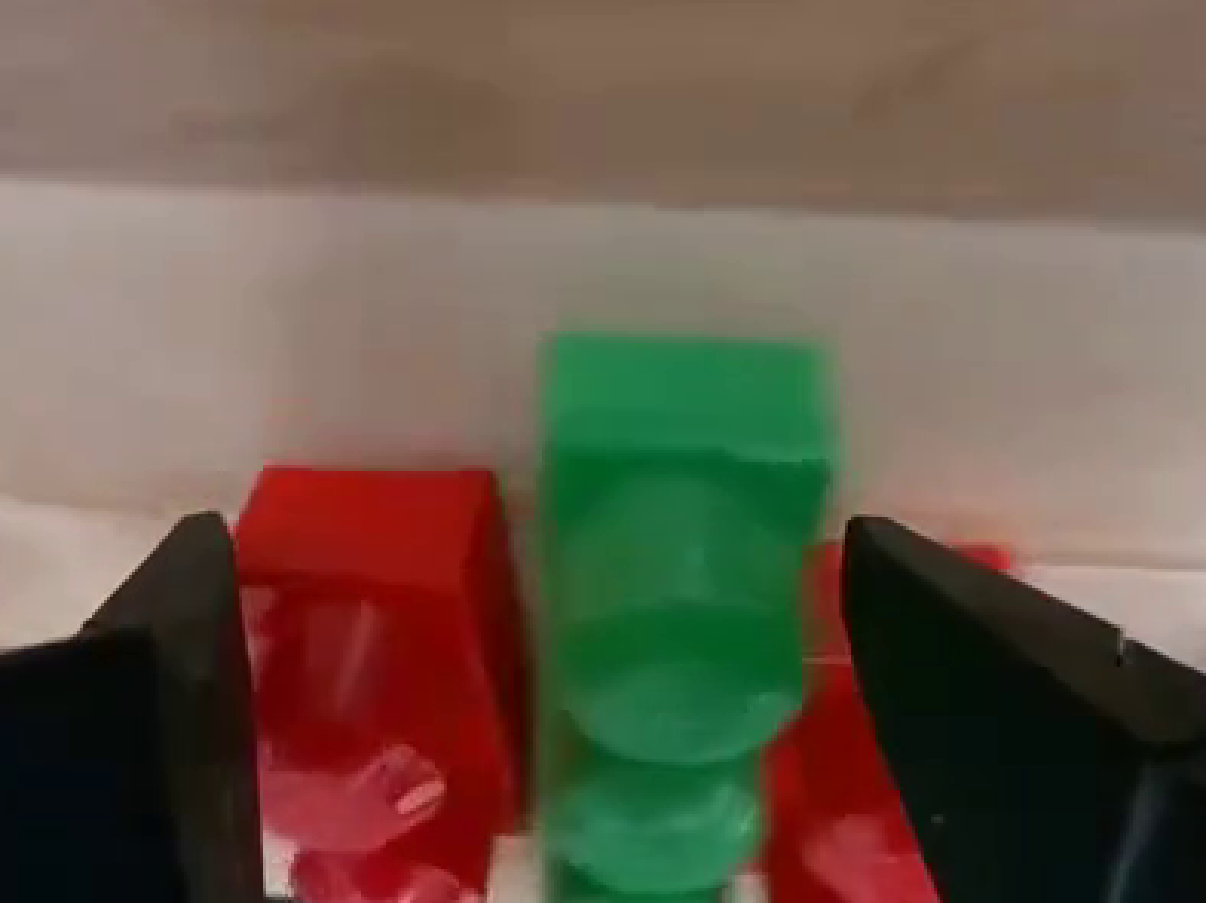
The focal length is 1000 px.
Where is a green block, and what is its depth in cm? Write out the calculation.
Position in the image: (690, 430)
Edge pixels: (677, 764), (689, 338)
Span in the image = √((689 − 677)² + (764 − 338)²) = 426 px
Physical span ≈ 4.4 cm
Depth = focal length × physical span / span in the image = 1000 × 4.4 / 426 = 10.3 cm
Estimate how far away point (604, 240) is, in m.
0.104
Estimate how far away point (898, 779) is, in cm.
9.2
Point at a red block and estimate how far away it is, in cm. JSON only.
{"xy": [378, 573], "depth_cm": 10.2}
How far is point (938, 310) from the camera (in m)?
0.108
